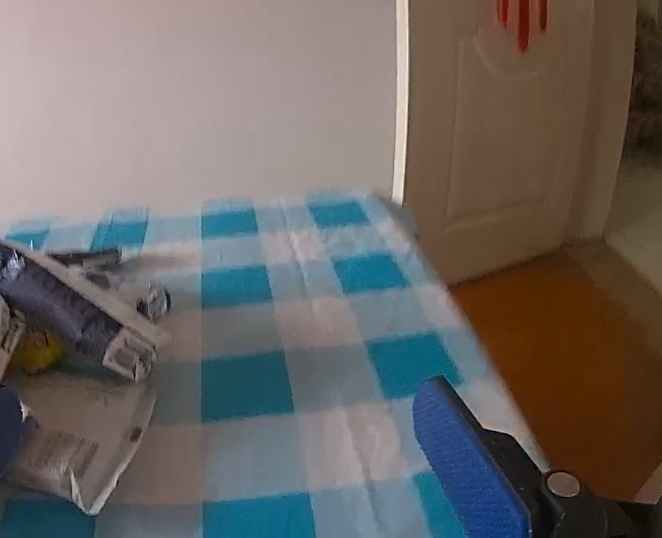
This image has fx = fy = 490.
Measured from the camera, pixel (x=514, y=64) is 114 centimetres away.
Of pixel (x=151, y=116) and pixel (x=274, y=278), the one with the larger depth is pixel (x=151, y=116).
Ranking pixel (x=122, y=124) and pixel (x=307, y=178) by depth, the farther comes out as pixel (x=307, y=178).
